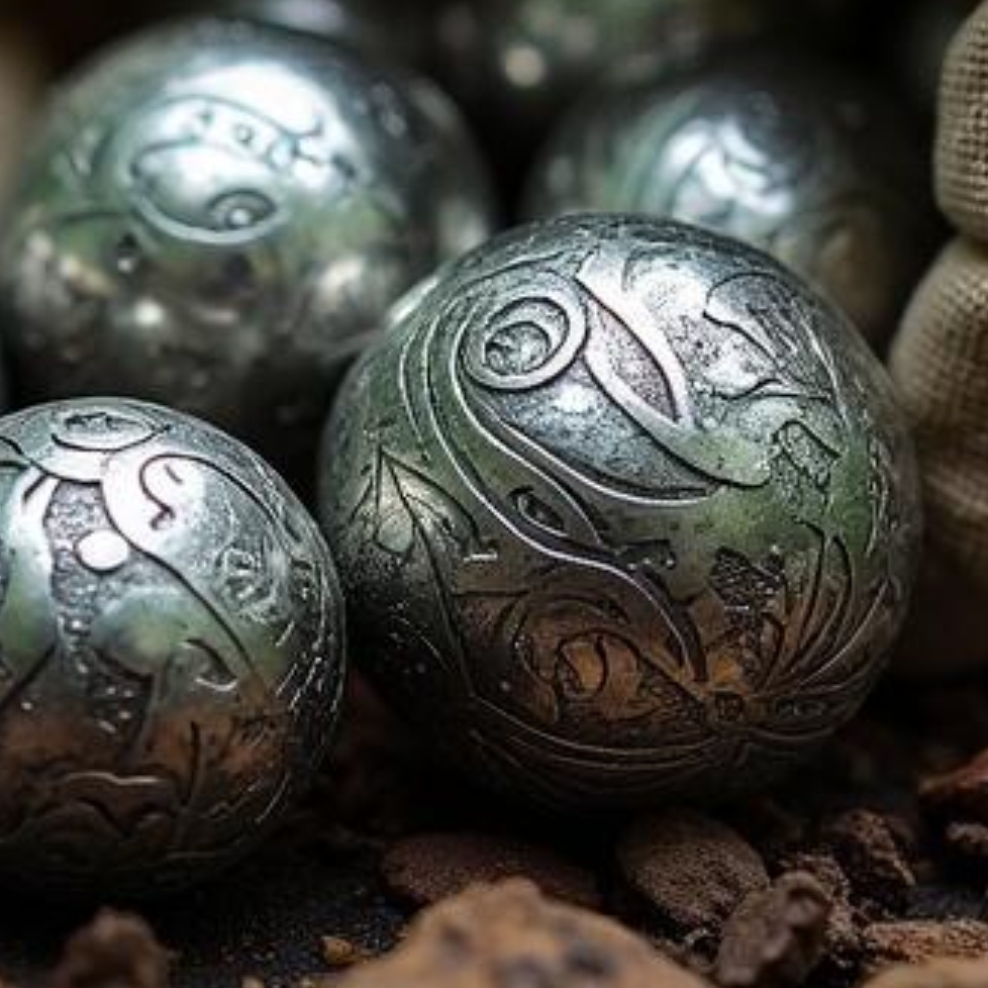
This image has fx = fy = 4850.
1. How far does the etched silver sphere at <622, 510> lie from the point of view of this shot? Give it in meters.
Approximately 0.347 meters
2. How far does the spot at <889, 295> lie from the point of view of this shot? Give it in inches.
Approximately 15.3 inches
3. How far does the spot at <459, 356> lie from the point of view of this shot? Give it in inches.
Approximately 14.0 inches
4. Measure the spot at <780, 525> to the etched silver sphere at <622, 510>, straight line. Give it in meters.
Approximately 0.012 meters
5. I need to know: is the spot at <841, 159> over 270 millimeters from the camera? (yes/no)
Yes
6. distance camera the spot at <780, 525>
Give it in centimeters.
Approximately 34.9 centimeters
